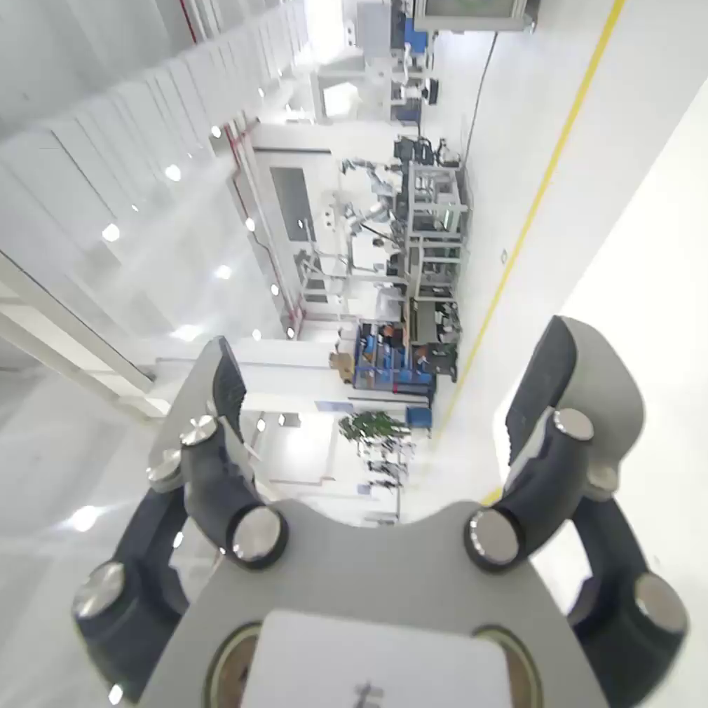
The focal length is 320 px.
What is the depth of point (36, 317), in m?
2.596
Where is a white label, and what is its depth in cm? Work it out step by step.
Pixel: (308, 660)
Endpoints: (254, 659), (505, 659)
Size in the image = 505 - 254 = 251 px
Physical size ≈ 3.5 cm
Distance = focal length · physical size / size in the image = 320 · 3.5 / 251 = 4.5 cm
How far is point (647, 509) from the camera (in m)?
0.385
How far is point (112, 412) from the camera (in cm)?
411.7
